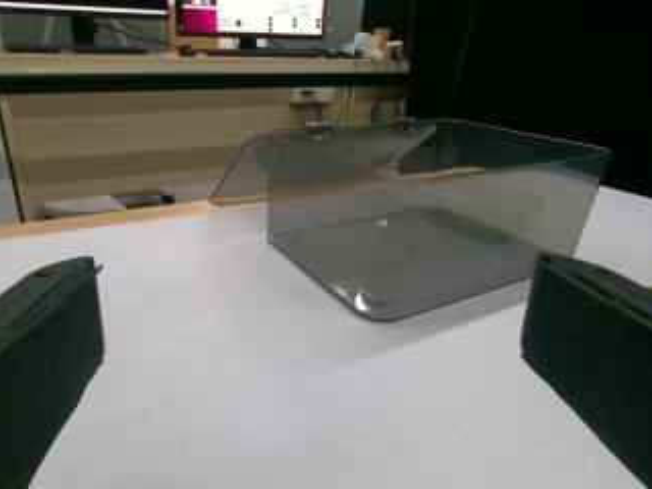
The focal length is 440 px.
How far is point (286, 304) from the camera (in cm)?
31.2
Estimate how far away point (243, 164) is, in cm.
42.8
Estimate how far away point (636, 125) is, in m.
1.195
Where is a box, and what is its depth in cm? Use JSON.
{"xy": [418, 206], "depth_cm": 26.0}
